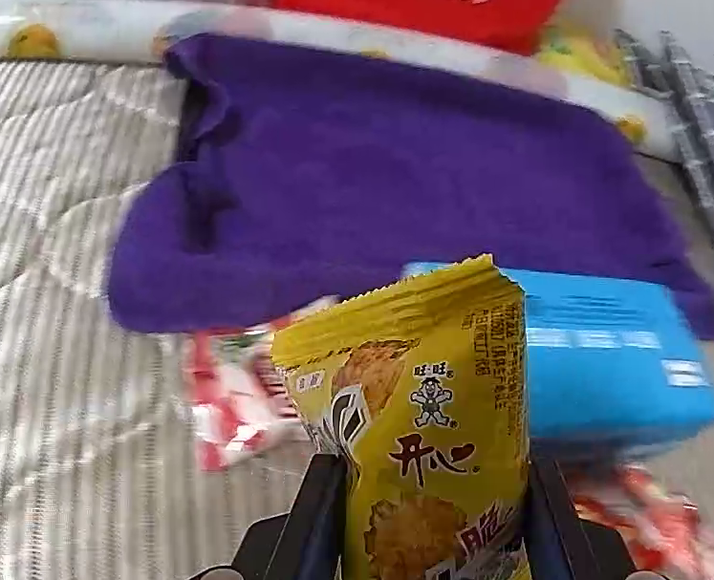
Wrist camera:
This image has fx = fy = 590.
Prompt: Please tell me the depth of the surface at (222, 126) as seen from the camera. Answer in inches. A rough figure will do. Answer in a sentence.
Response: Along the camera's viewing axis, the surface at (222, 126) is 14 inches out.

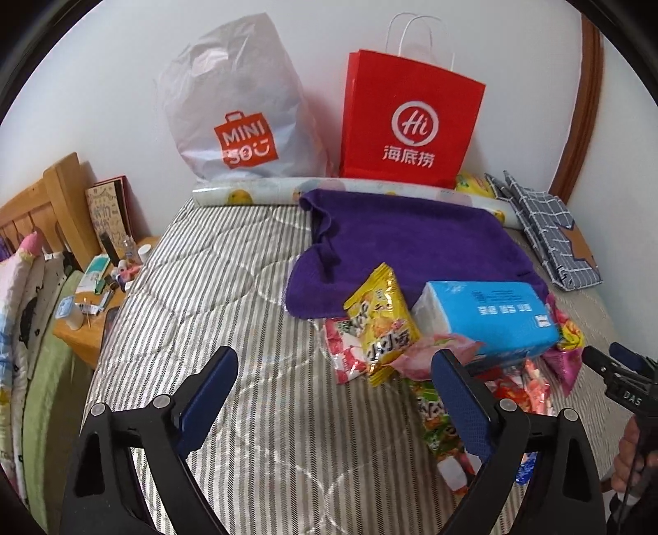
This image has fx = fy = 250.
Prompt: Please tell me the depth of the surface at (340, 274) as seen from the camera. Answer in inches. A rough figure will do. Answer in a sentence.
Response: Along the camera's viewing axis, the surface at (340, 274) is 12 inches out.

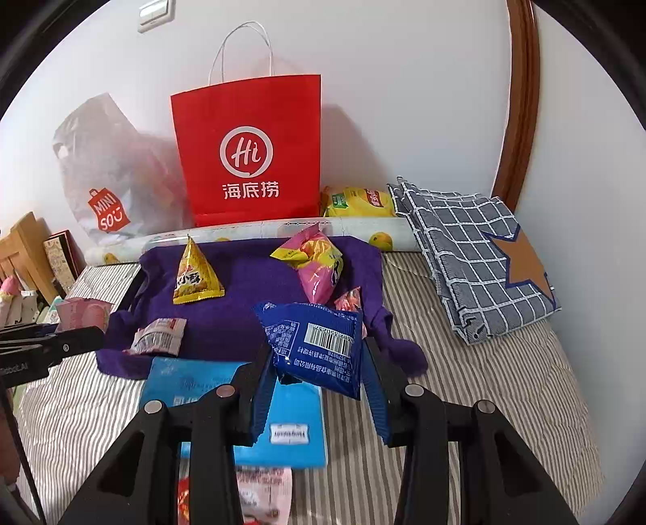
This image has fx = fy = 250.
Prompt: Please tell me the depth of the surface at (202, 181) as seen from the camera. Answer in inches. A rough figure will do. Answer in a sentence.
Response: Along the camera's viewing axis, the surface at (202, 181) is 14 inches out.

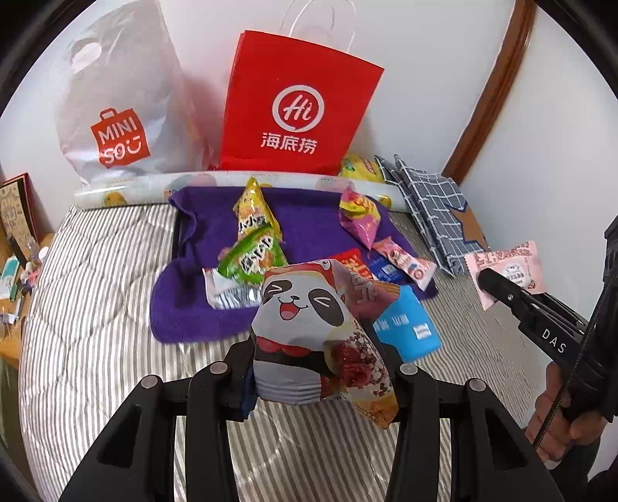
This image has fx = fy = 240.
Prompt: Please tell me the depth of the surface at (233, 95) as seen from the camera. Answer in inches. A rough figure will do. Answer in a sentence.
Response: Along the camera's viewing axis, the surface at (233, 95) is 11 inches out.

